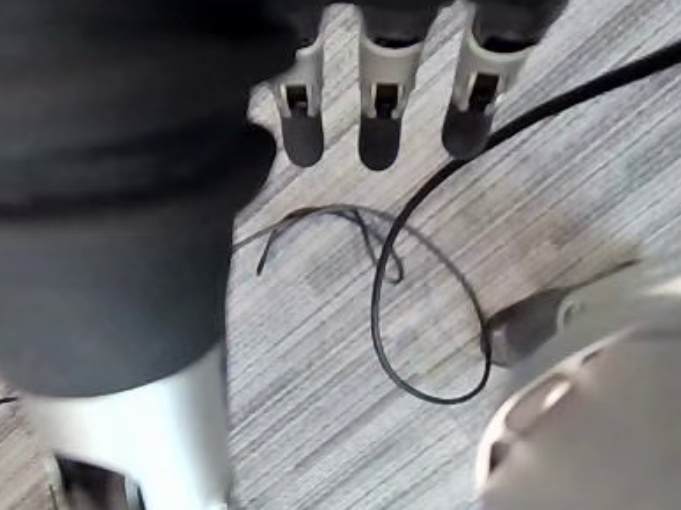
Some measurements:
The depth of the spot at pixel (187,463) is 73 mm.
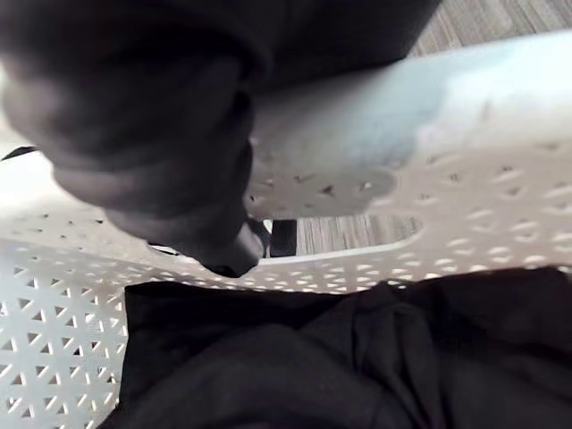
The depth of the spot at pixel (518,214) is 89 mm.
